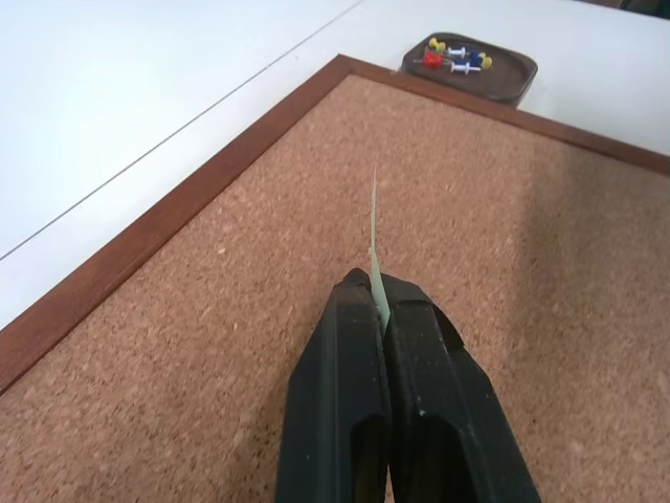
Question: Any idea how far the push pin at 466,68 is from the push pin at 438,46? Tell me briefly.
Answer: I get 35 mm.

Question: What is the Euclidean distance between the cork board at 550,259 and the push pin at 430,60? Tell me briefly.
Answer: It's about 190 mm.

